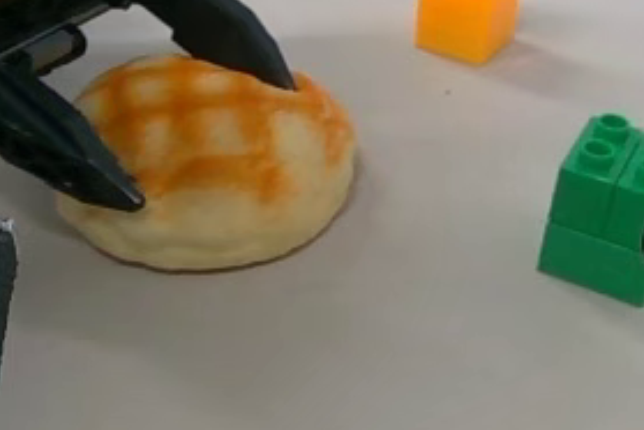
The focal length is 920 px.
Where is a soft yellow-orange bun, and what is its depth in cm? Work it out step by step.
Location: (238, 160)
Edge pixels: (116, 153), (347, 190)
Apparent size = sqrt((347 - 116)^2 + (190 - 153)^2) = 234 px
Physical size: about 7.0 cm
Distance from the camera = focal length * physical size / apparent size = 920 * 7.0 / 234 = 27.5 cm
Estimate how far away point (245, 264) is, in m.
0.268
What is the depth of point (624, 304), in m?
0.248
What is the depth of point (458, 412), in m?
0.220
